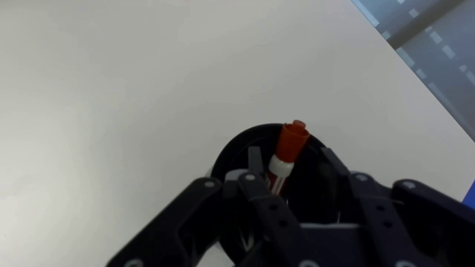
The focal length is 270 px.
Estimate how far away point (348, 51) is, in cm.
35.8
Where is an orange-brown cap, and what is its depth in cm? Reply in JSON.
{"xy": [294, 134], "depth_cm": 17.3}
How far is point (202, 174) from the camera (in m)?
0.262
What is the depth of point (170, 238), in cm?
8.7
